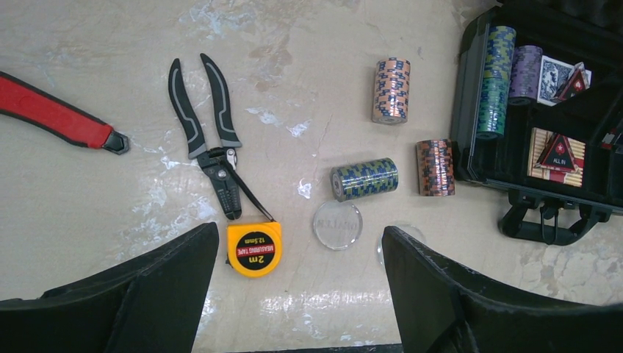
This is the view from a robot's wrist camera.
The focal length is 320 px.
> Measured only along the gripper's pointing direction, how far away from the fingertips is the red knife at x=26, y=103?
About 15.8 cm along the axis.
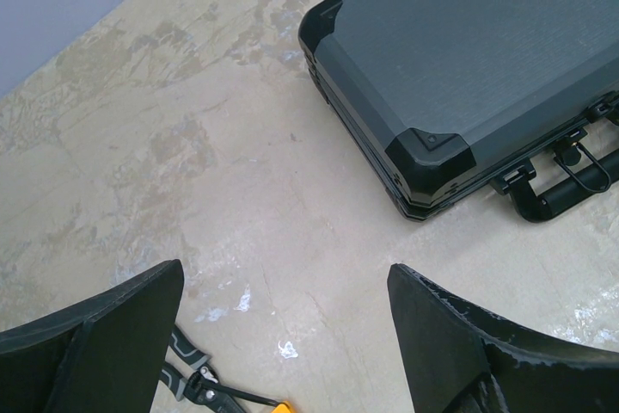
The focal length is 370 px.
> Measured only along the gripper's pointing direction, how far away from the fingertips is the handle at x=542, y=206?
About 15.1 cm along the axis.
